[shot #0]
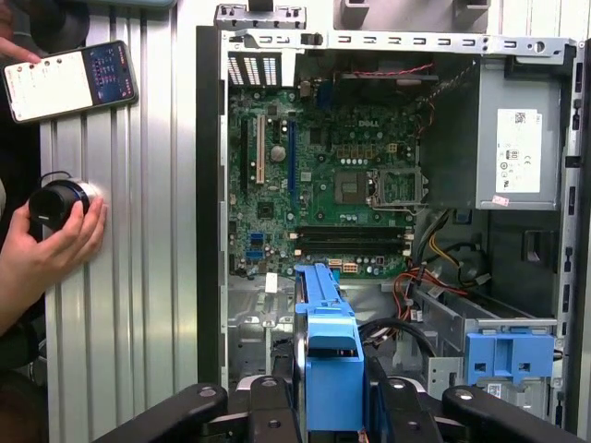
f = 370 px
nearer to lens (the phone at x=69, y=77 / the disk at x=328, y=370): the disk
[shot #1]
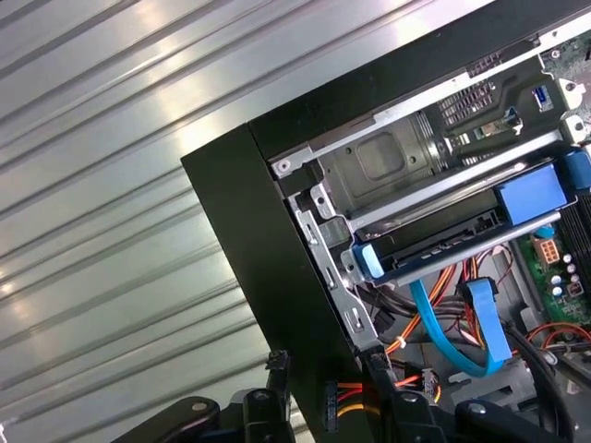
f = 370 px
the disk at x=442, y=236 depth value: 18.1 cm
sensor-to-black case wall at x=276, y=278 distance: 16.9 cm
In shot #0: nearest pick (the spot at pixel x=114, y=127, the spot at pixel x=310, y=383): the spot at pixel x=310, y=383
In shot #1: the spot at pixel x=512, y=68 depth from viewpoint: 18.3 cm
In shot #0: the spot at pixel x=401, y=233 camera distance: 47.4 cm
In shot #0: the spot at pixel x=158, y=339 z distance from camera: 50.1 cm
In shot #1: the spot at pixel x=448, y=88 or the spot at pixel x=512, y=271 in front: the spot at pixel x=448, y=88
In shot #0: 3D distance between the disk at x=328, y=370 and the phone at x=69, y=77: 51.2 cm
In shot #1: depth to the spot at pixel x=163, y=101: 33.8 cm
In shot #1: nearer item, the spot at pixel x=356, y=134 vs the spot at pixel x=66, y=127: the spot at pixel x=356, y=134
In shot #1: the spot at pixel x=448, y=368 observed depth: 34.0 cm
